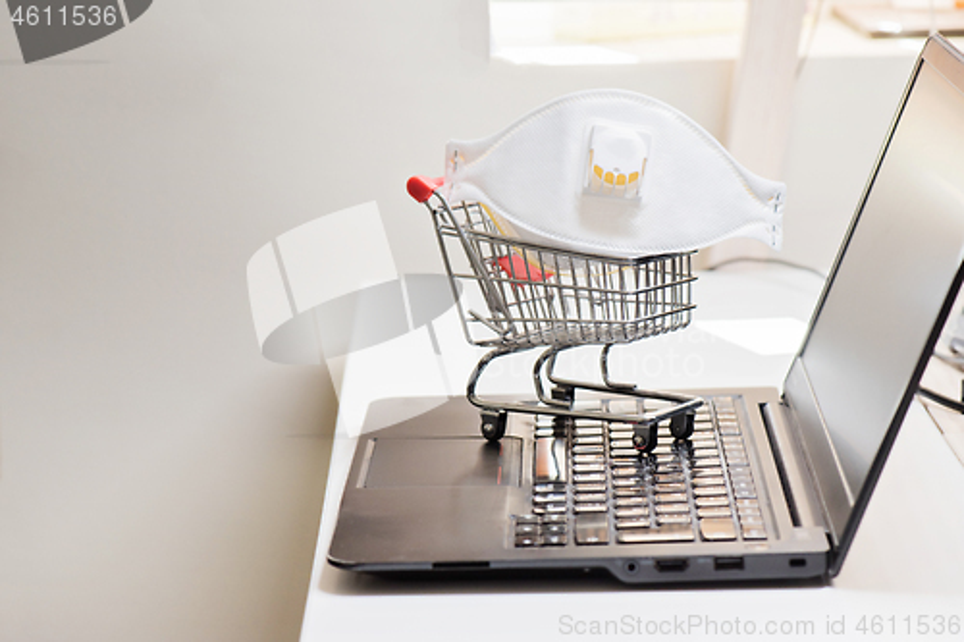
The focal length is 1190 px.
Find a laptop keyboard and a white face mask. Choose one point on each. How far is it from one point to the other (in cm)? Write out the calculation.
Laptop keyboard: pixel (639, 484), depth ≈ 65.6 cm
White face mask: pixel (614, 180), depth ≈ 60.2 cm
Offset in the image plane ≈ 16.3 cm
Depth offset = 65.6 − 60.2 = 5.4 cm
Total distance = √(offset in the image plane² + depth offset²) = √(16.3² + 5.4²) = 17.2 cm
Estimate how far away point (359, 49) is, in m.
0.853
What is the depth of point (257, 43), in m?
0.827
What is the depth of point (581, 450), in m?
0.689
